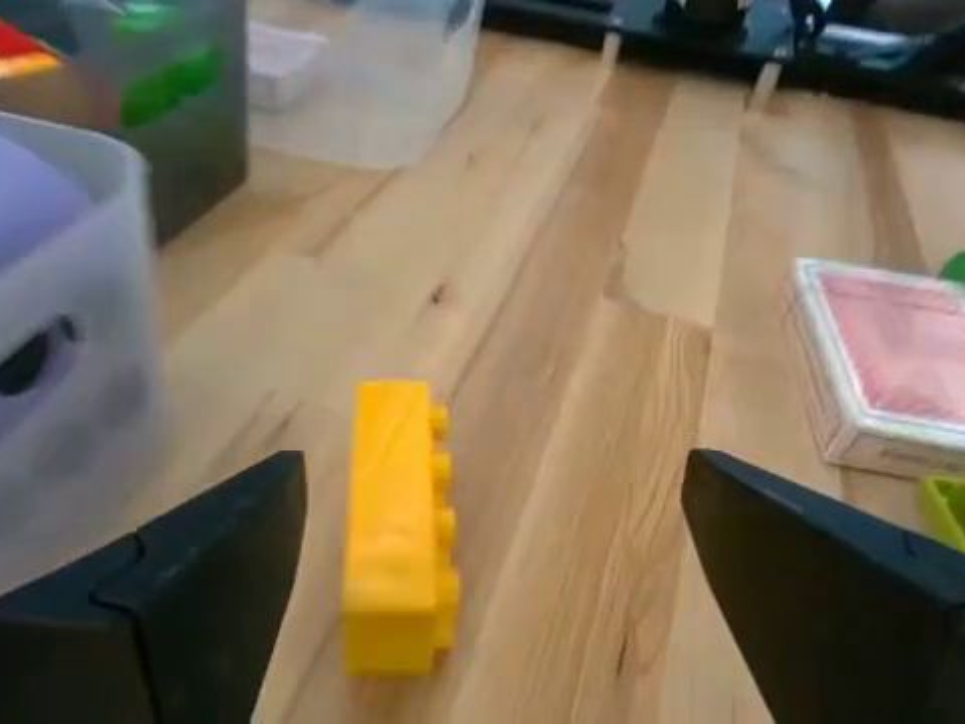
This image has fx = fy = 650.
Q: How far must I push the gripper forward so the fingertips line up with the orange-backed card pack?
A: 8.5cm
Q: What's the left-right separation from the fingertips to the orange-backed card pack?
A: 13.6cm to the right
